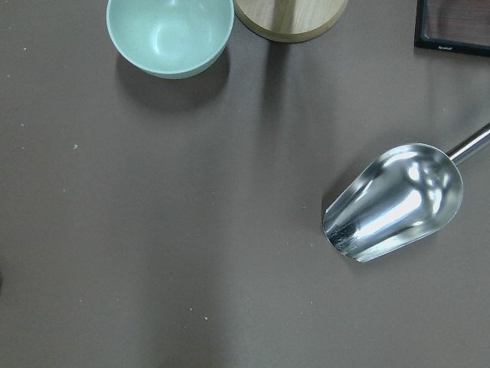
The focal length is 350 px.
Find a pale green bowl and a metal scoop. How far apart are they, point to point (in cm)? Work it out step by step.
Pale green bowl: pixel (172, 38), depth ~ 41.6 cm
Metal scoop: pixel (407, 195), depth ~ 38.5 cm
Offset across the image ~ 31.9 cm
Depth offset = 41.6 - 38.5 = 3.1 cm
Straight-line distance = sqrt(offset across the image**2 + depth offset**2) = sqrt(31.9**2 + 3.1**2) = 32.1 cm
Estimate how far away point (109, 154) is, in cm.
41.2
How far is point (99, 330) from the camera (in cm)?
39.0
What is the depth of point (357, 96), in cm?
42.1
